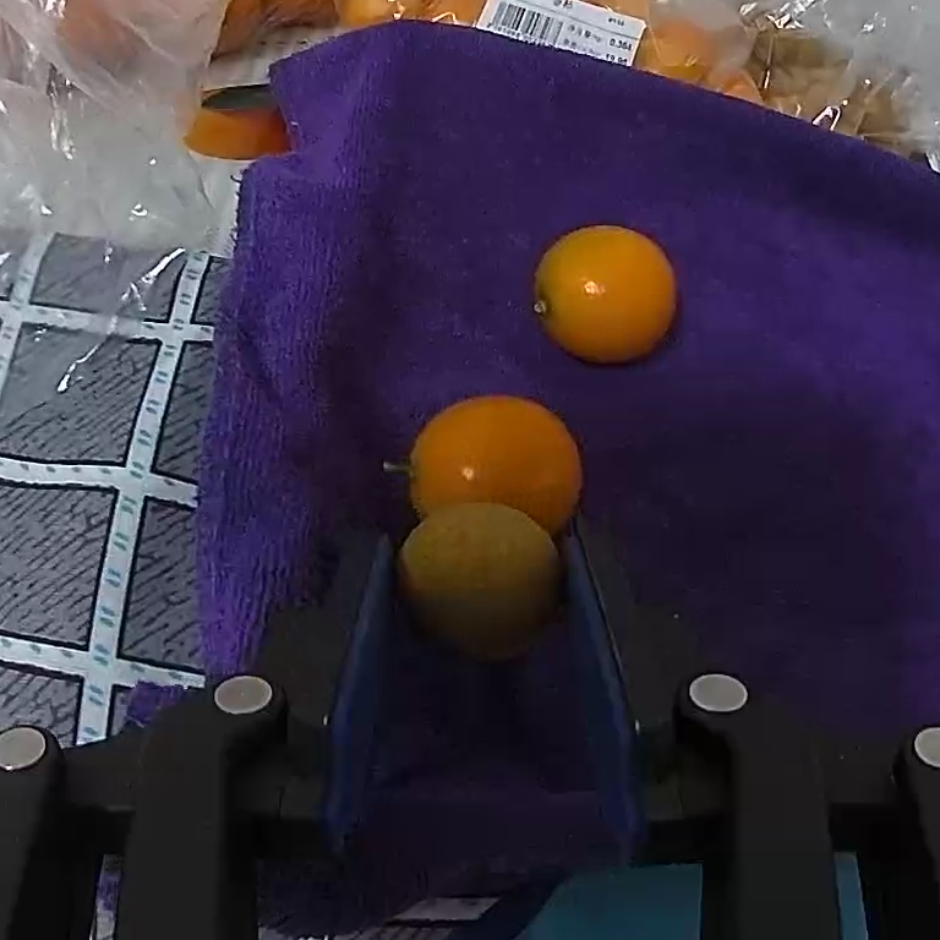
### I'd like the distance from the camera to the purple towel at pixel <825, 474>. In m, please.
About 0.184 m.

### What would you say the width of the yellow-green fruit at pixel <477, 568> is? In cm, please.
Something like 2.5 cm.

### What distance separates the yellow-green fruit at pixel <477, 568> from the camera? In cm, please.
Around 11.0 cm.

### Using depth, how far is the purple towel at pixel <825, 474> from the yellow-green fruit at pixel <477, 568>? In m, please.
They're about 0.118 m apart.

